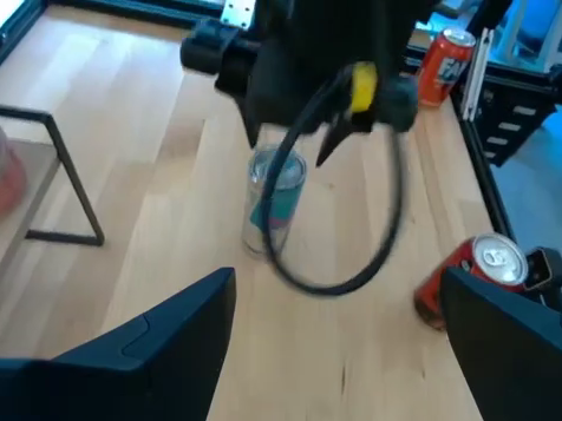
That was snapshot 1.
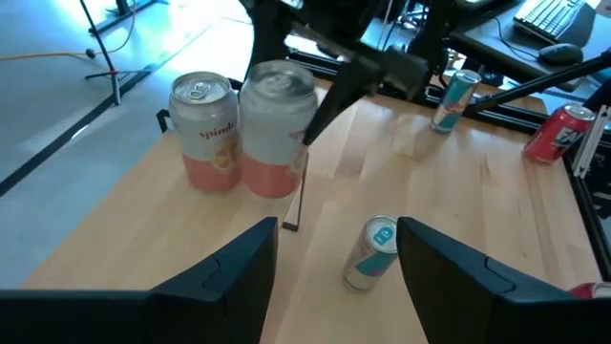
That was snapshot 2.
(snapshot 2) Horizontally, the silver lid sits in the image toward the left.
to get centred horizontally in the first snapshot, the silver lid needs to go left.
